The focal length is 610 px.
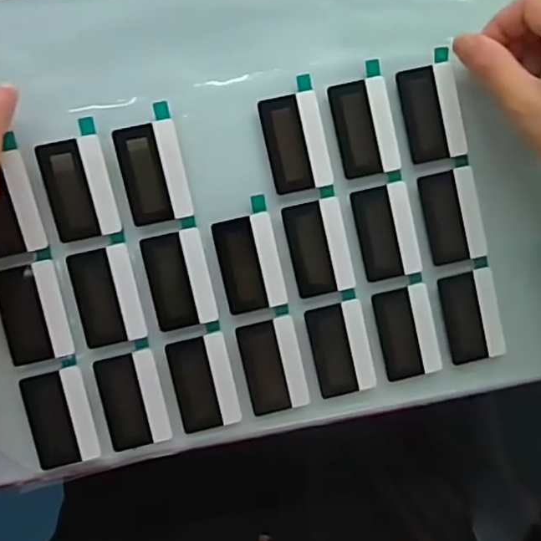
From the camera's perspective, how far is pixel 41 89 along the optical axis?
328 millimetres

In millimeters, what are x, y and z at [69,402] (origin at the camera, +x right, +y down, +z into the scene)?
(-113, 74, 350)

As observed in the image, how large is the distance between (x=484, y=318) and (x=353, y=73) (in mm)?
166

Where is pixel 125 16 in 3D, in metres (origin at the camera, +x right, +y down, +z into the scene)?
(-0.083, -0.145, 0.348)

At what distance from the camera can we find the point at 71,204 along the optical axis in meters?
0.34

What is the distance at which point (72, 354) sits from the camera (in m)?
0.35

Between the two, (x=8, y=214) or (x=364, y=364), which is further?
(x=364, y=364)

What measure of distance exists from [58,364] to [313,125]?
197 millimetres

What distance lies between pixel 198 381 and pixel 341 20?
22.2 cm

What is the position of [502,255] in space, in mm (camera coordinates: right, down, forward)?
(140, -9, 368)

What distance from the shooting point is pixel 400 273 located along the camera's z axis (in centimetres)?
36.1

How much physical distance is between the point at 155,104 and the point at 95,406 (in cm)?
17.3

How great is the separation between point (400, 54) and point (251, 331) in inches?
7.13

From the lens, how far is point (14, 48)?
0.34 m

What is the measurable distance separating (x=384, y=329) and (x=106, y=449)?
176 millimetres

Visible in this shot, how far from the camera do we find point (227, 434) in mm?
369

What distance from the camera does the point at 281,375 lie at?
1.187ft

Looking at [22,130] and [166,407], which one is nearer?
[22,130]

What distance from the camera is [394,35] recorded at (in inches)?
13.67

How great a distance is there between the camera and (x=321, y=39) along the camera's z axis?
34.4 cm
